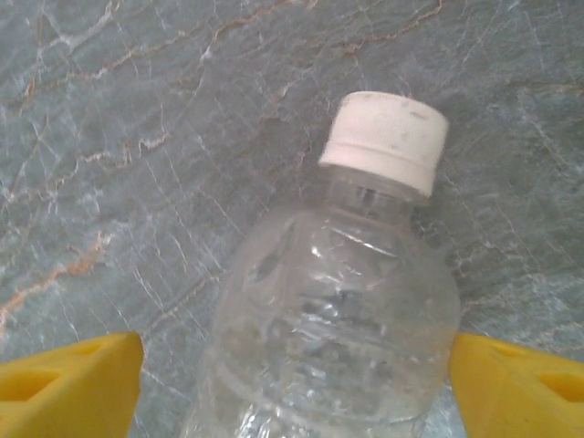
To get my fingers lined up with the white ribbed cap, which way and how far do I move sideways in m?
Answer:
Right: 0.023 metres
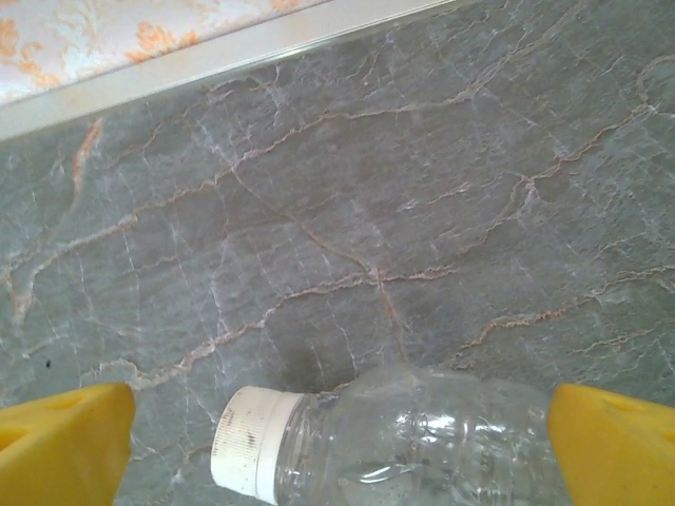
To get my fingers lined up with the white ribbed cap, which way and how far do I move sideways in m?
Answer:
Left: 0.024 metres
